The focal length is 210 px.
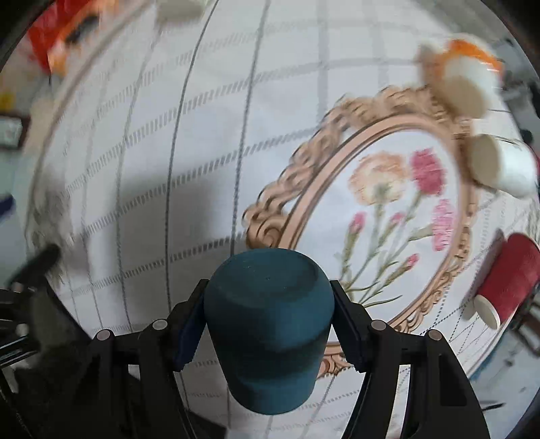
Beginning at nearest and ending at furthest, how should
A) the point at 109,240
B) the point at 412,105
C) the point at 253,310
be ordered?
the point at 253,310 → the point at 412,105 → the point at 109,240

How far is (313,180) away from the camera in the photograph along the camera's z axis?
15.5 centimetres

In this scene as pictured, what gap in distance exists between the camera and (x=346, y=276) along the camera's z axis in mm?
166

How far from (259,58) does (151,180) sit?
0.145 m

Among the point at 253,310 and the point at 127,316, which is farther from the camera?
the point at 127,316

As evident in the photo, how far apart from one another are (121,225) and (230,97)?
154 mm

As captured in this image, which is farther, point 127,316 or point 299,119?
point 127,316

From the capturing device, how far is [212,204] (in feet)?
0.526

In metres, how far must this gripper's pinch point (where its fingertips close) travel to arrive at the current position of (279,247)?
0.042

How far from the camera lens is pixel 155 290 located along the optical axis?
0.174 metres

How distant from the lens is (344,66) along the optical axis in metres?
0.137

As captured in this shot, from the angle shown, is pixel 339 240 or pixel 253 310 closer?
pixel 253 310

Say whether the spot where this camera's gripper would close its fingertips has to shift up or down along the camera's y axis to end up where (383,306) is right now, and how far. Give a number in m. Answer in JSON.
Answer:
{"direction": "down", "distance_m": 0.038}

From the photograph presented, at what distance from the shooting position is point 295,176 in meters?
0.155

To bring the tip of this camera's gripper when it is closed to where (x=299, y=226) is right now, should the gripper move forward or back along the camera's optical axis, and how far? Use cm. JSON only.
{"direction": "forward", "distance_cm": 3.2}

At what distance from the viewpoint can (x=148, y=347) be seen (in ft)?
0.182

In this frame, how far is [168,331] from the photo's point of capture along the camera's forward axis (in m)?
0.067

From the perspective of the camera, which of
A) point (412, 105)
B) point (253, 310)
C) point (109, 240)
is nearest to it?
point (253, 310)

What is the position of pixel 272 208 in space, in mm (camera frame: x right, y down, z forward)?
(4, -16, 159)

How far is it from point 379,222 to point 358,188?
3.4cm

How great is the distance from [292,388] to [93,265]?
0.771 ft

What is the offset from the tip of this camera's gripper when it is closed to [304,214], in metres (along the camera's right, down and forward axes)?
(0.027, -0.048, 0.030)

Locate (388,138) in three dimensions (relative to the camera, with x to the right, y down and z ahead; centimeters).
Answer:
(10.6, -7.9, 14.7)

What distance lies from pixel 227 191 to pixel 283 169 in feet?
0.153

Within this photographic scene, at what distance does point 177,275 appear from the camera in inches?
6.71

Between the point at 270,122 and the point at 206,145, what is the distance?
0.054m

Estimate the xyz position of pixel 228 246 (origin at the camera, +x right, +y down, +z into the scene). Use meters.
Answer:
(-0.032, 0.014, 0.165)
